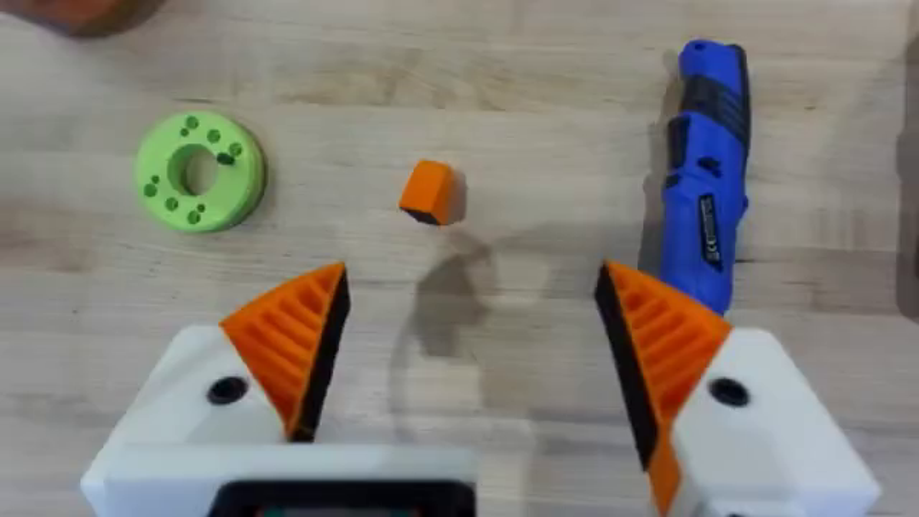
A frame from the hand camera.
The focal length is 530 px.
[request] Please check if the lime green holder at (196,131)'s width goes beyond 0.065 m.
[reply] Yes.
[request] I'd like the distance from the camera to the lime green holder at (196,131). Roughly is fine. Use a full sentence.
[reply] The camera sees the lime green holder at (196,131) at a depth of 0.38 m.
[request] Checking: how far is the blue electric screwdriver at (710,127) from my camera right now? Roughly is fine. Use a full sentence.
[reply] The distance between the lens and the blue electric screwdriver at (710,127) is 0.35 m.
